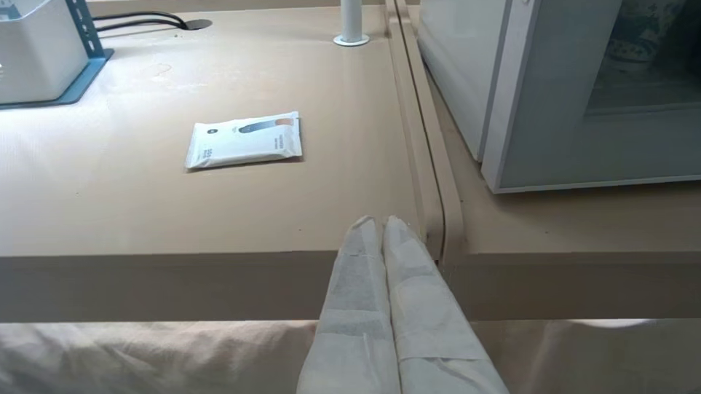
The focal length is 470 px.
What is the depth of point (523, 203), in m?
0.438
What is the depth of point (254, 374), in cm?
72.3
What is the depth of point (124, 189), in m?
0.480
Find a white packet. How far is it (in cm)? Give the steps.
Location: (252, 140)
Edge pixels: (189, 147), (299, 134)
Size in the image = √((299 - 189)² + (147 - 134)²) = 111 px
True size ≈ 12.3 cm
Depth = focal length · true size / size in the image = 470 · 12.3 / 111 = 52.1 cm
